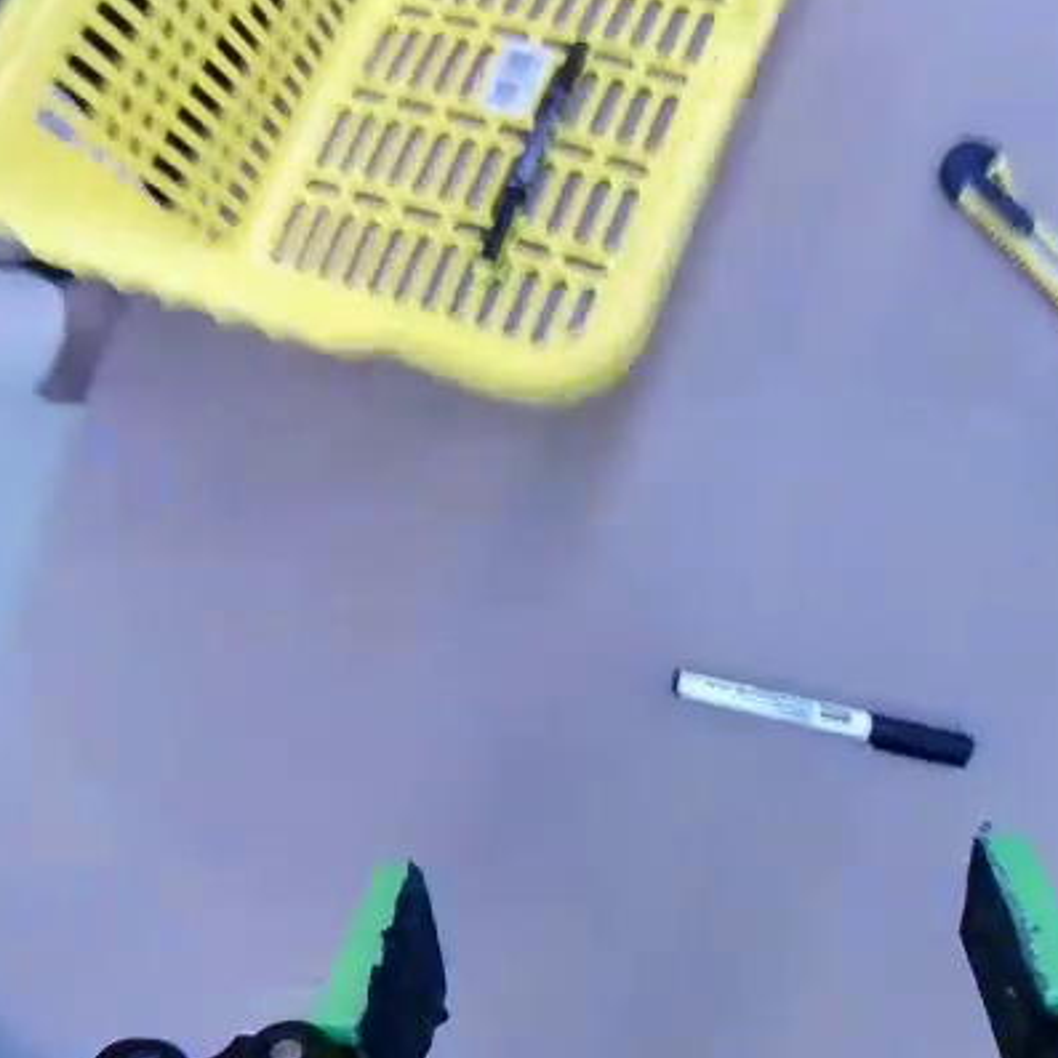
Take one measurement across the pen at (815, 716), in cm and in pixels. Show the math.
Actual span ~ 13.6 cm
Endpoints: (675, 683), (971, 753)
Apparent span = sqrt((971 - 675)**2 + (753 - 683)**2) = 304 px
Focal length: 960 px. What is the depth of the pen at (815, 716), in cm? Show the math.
Distance = focal length * actual span / apparent span = 960 * 13.6 / 304 = 42.9 cm
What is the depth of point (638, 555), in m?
0.42
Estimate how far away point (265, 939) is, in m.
0.42
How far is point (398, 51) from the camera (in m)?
0.42
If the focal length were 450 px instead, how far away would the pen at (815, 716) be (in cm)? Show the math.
Distance = focal length * actual span / apparent span = 450 * 13.6 / 304 = 20.1 cm
